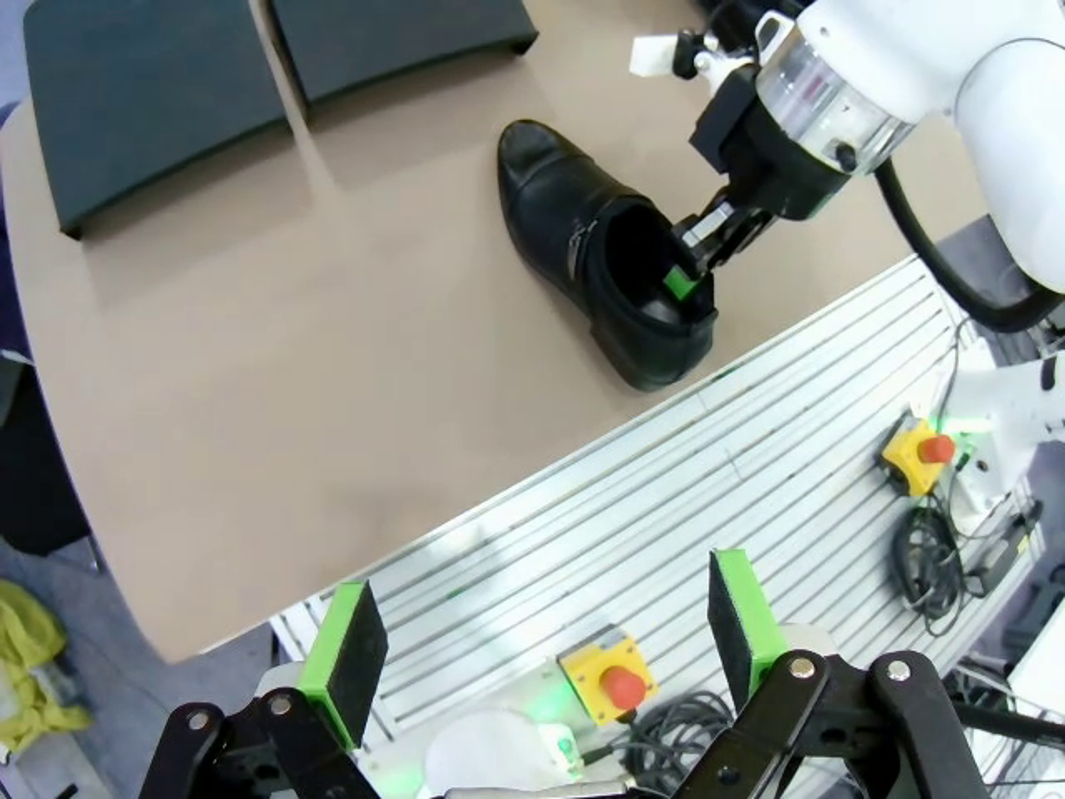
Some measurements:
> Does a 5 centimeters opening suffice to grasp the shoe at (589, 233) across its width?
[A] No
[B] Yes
A
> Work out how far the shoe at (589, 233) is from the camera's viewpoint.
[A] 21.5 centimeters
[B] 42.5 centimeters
B
